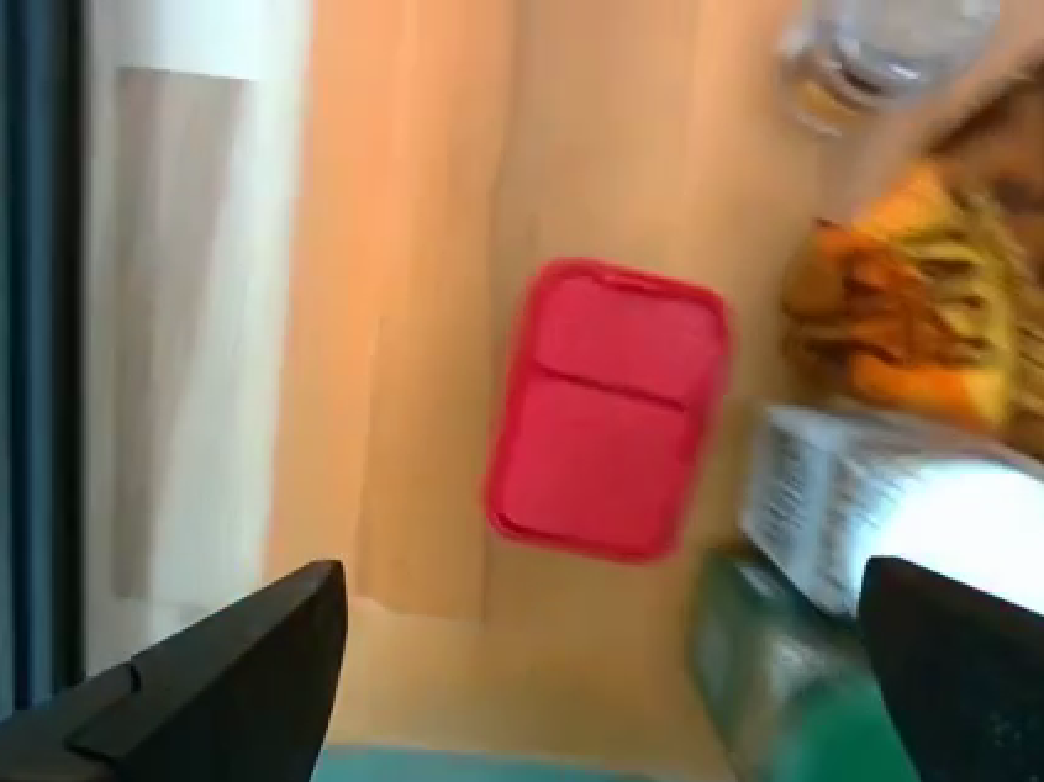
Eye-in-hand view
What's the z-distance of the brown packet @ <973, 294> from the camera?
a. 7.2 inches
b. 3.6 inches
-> a
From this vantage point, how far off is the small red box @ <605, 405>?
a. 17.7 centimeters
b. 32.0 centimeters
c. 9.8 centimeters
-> a
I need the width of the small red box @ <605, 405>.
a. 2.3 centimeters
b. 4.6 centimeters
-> b
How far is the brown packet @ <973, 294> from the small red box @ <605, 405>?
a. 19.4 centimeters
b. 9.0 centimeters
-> b
